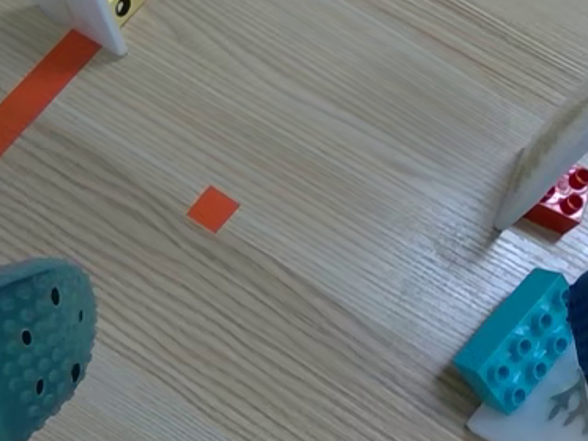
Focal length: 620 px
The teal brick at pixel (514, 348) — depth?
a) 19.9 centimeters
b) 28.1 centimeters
b)
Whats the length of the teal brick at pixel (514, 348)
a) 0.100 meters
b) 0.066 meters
b)
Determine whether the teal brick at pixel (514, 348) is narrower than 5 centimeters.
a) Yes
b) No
a)
